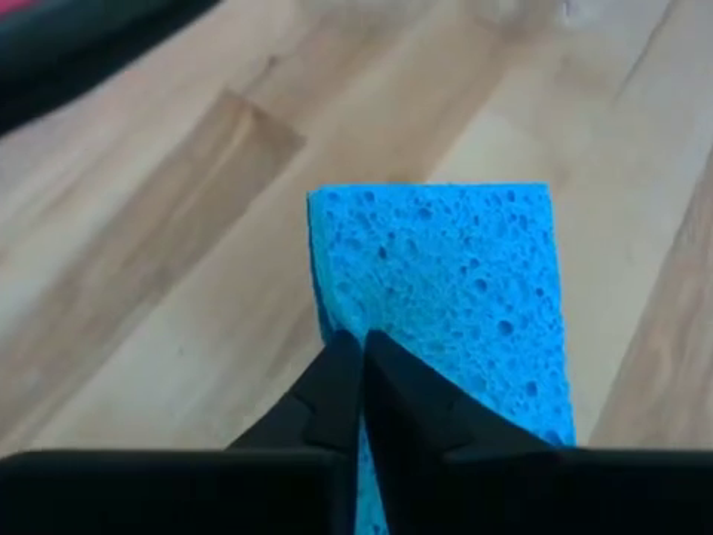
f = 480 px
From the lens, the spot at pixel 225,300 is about 15 cm away.
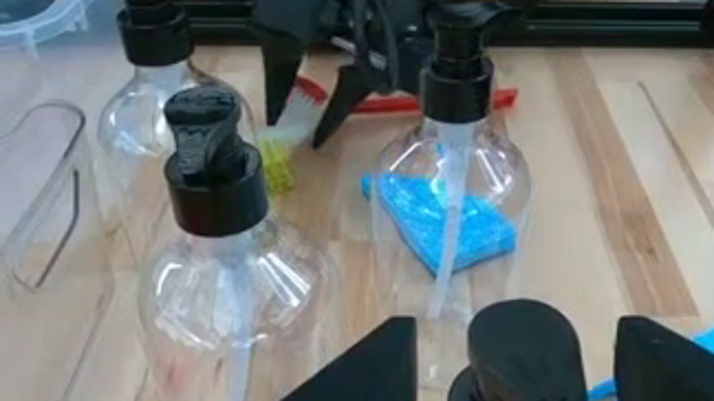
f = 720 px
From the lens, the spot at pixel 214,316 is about 25 cm away.
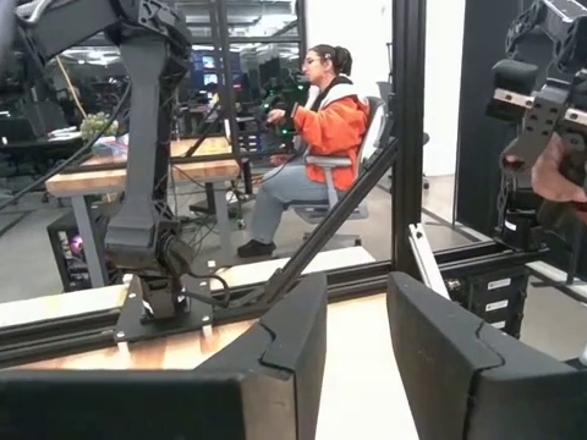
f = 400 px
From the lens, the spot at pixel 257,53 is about 390 cm away.
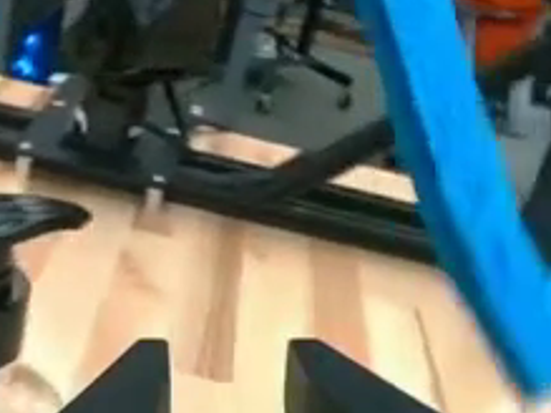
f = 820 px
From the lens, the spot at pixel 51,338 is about 46 cm away.
